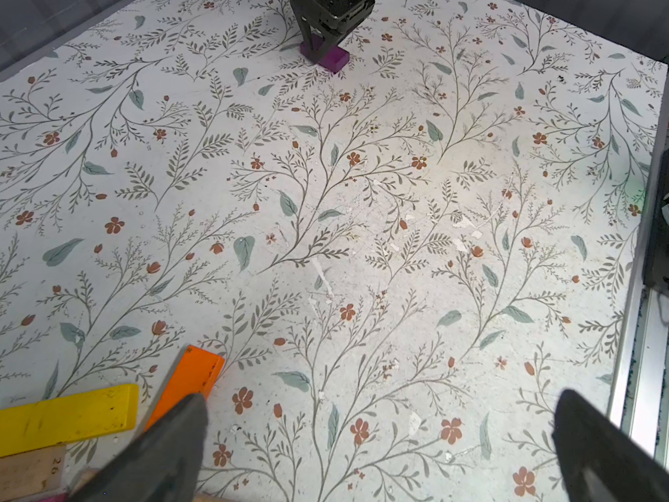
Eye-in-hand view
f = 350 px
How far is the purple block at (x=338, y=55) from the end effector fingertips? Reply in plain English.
Straight-line range from the fingertips to the purple block at (x=338, y=55): 0.43 metres.
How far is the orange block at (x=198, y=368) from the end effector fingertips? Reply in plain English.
Straight-line range from the fingertips to the orange block at (x=198, y=368): 0.23 metres.
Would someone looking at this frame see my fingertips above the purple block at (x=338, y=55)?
No.
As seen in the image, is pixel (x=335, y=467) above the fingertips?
No.
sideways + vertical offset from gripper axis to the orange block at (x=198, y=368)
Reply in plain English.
The alignment correction needed for the orange block at (x=198, y=368) in gripper coordinates is 0.14 metres to the left and 0.14 metres down.
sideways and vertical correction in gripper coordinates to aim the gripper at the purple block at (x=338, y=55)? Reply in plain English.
In the end effector's frame, pointing the fingers straight at the purple block at (x=338, y=55) calls for a shift of 0.05 metres to the left and 0.05 metres up.
